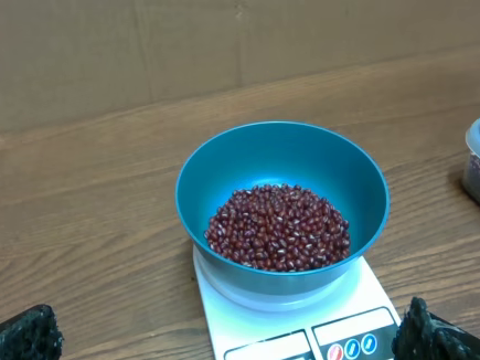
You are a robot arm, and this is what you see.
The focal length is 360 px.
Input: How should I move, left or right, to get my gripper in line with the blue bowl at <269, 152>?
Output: In this image, the blue bowl at <269, 152> sits on the gripper's right.
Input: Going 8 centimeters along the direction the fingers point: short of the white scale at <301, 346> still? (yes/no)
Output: yes
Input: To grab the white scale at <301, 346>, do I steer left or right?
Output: In the photo, the white scale at <301, 346> is found to the right of the gripper.
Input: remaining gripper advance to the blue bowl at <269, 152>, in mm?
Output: Looking down the gripper's axis, the fingertips are behind the blue bowl at <269, 152> by 273 millimeters.
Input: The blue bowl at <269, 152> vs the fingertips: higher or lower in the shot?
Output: In the shot, the blue bowl at <269, 152> appears higher than the fingertips.
